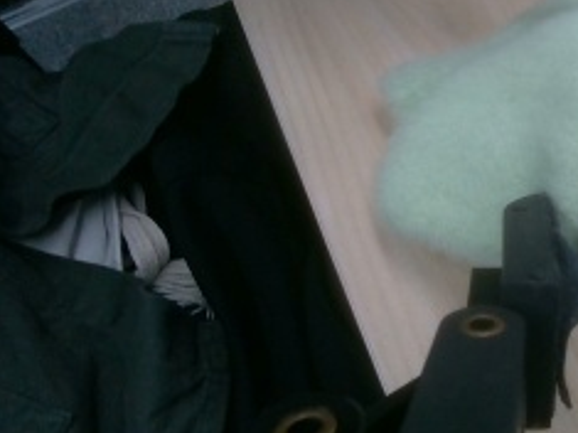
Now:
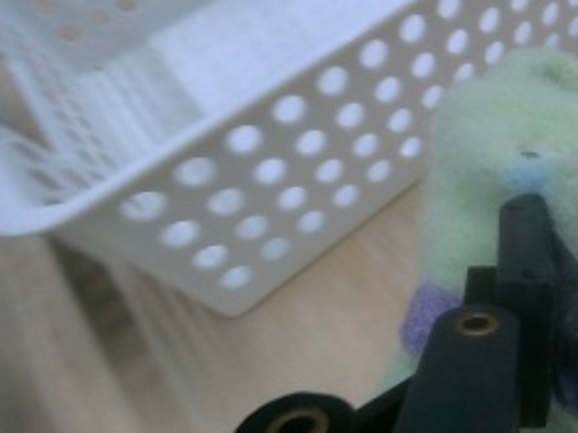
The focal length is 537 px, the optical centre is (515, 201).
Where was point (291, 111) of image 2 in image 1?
out of view
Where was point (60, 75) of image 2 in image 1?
out of view
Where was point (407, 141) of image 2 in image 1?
out of view
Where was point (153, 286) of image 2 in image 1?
out of view
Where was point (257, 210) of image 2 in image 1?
out of view
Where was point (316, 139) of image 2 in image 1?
out of view
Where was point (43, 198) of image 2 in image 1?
out of view
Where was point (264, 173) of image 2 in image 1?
out of view
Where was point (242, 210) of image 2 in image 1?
out of view
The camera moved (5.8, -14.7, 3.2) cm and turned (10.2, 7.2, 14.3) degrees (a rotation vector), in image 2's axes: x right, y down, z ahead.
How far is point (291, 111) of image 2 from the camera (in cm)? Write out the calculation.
Match in image 1: out of view, so can't triangulate
Estimated depth ≈ 15.0 cm
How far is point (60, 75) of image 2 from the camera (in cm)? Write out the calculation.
Match in image 1: out of view, so can't triangulate
Estimated depth ≈ 26.0 cm
